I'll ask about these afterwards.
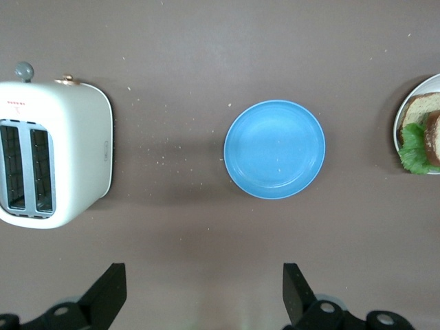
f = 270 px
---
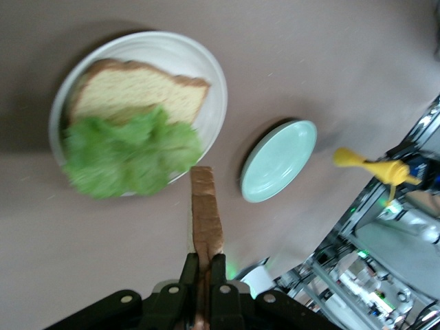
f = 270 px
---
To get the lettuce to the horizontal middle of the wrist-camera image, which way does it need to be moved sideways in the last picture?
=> right
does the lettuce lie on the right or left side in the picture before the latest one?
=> right
